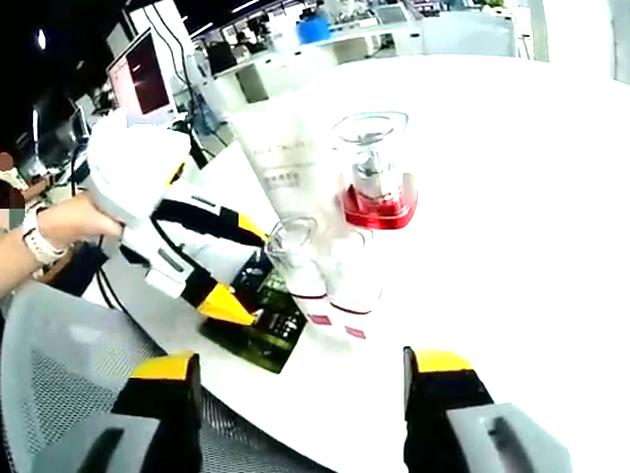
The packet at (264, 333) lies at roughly 24.6 cm from the camera.
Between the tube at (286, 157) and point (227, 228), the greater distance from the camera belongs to point (227, 228).
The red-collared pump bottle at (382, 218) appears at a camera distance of 13.4 cm.
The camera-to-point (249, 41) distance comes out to 348.8 cm.
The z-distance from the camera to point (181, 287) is 20.2 cm.
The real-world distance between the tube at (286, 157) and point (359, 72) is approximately 89.4 cm.
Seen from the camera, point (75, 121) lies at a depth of 96.2 cm.
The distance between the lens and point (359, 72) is 84.2 cm.
